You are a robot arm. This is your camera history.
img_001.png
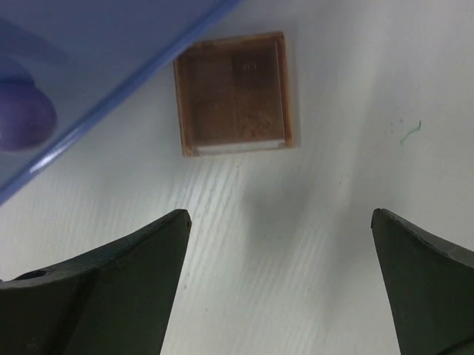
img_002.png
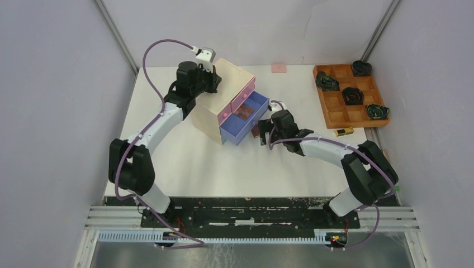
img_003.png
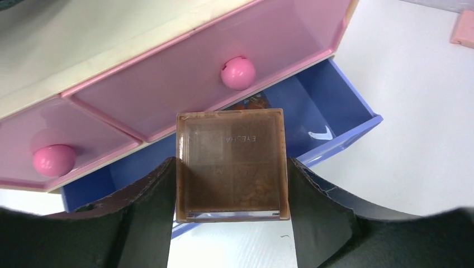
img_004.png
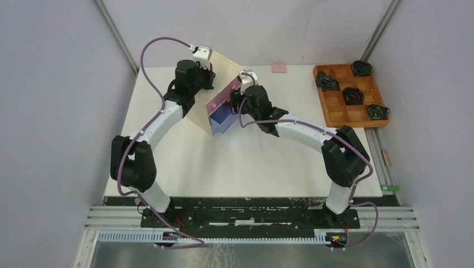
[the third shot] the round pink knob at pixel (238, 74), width approx. 2.0 centimeters
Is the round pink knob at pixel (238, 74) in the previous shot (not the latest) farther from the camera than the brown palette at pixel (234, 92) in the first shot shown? no
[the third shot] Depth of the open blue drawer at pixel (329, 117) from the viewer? approx. 22.5 centimeters
